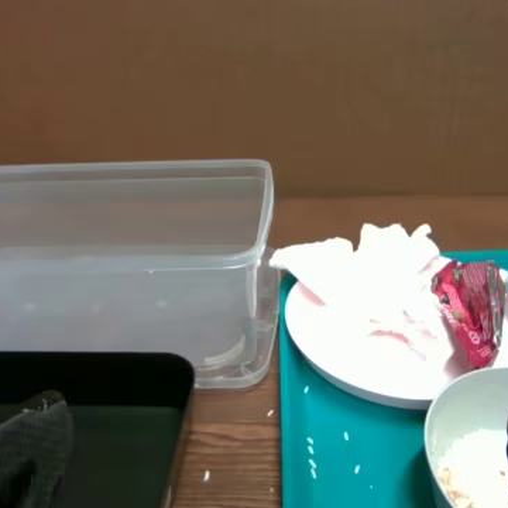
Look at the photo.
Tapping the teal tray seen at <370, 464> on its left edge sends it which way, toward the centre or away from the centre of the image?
away from the centre
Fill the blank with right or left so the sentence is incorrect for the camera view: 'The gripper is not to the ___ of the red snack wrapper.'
left
